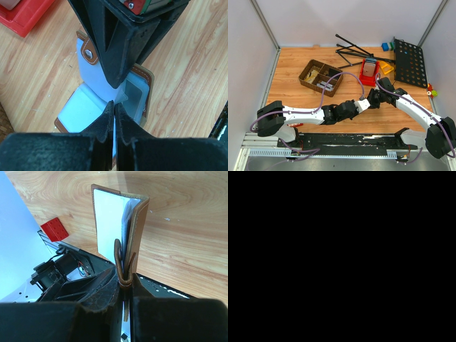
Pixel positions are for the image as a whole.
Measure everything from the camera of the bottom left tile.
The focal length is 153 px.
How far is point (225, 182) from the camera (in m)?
0.14
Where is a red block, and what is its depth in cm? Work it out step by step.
Pixel: (55, 229)
Endpoints: (48, 221), (60, 241)
Span in pixels = √((60 − 48)² + (241 − 221)²) = 23 px
True span ≈ 6.3 cm
Distance from the camera = focal length × true span ÷ span in pixels = 153 × 6.3 ÷ 23 = 41.9 cm
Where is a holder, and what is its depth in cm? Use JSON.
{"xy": [110, 217], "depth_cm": 17.9}
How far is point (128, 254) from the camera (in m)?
0.13
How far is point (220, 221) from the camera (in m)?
0.16
